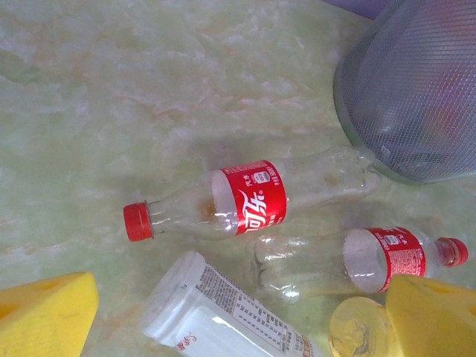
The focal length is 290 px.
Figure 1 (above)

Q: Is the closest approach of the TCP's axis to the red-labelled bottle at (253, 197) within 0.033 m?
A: no
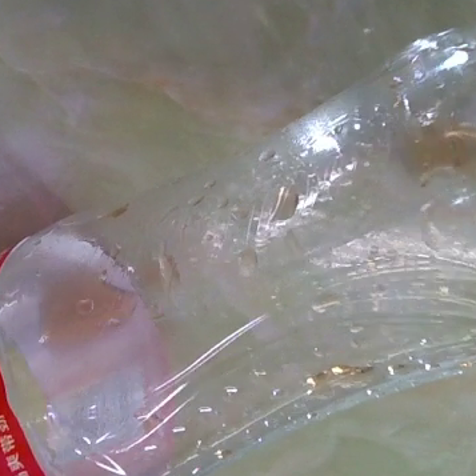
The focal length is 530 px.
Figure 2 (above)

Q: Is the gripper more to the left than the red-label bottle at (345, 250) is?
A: yes
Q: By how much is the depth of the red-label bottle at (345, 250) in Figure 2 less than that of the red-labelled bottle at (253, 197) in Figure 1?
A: 0.111 m
